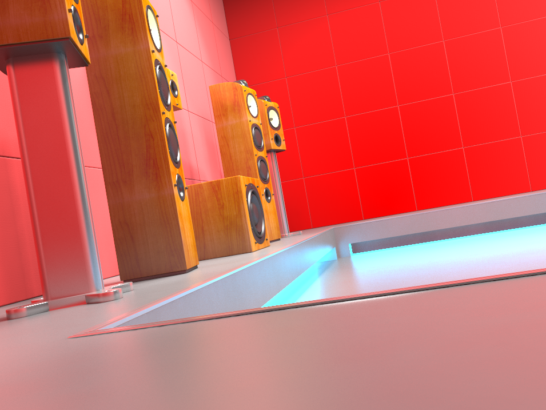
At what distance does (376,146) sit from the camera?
4783mm

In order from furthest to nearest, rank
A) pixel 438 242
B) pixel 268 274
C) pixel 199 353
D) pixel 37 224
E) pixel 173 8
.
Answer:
1. pixel 438 242
2. pixel 173 8
3. pixel 268 274
4. pixel 37 224
5. pixel 199 353

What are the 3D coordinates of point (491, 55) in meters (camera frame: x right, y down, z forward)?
(1.97, -1.35, 4.55)

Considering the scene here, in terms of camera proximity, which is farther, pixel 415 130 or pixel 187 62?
pixel 415 130

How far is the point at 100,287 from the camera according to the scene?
129cm

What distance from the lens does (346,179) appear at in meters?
4.84

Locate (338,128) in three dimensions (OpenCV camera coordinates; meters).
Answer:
(0.63, -0.73, 4.86)

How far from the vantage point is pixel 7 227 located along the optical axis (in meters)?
1.72

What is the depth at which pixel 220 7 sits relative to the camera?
16.4ft

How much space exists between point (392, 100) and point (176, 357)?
4.56m

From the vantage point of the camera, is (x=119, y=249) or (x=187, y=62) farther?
(x=187, y=62)

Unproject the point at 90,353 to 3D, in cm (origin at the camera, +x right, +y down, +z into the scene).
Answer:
(-22, 18, 61)

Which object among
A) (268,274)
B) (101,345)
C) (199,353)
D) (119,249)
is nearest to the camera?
(199,353)

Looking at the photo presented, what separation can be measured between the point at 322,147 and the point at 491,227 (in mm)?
1704

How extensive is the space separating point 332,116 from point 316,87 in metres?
0.32

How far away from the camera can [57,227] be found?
127cm

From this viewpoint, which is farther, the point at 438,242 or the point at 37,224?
the point at 438,242

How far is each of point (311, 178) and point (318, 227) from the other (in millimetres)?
477

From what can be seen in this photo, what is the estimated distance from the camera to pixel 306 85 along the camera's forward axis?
4929 millimetres

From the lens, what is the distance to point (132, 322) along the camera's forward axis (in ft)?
2.88

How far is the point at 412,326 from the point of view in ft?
1.52

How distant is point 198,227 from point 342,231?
1.91m

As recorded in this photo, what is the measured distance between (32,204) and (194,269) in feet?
2.22
